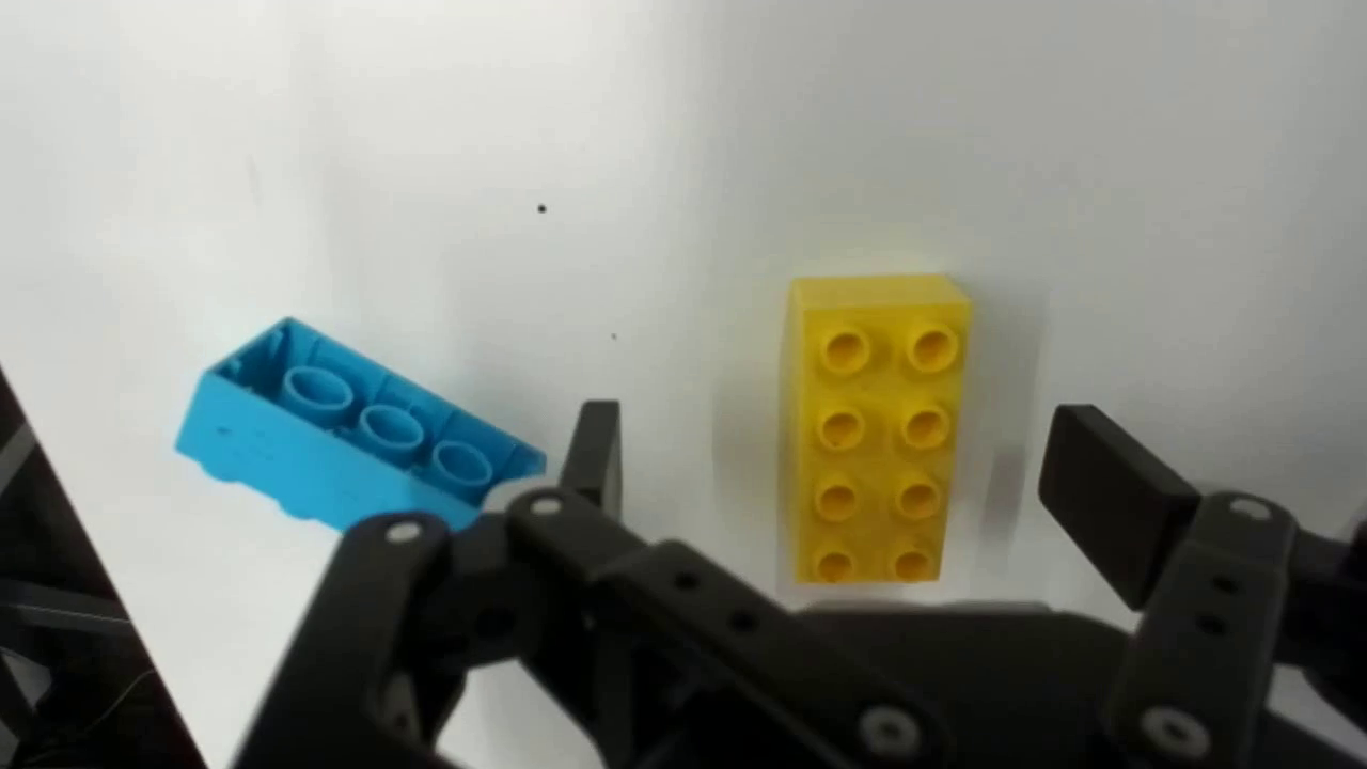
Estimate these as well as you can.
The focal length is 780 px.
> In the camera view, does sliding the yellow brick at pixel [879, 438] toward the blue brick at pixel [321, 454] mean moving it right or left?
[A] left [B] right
[A]
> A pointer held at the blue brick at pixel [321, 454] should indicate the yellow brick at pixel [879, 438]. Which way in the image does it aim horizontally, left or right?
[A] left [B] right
[B]
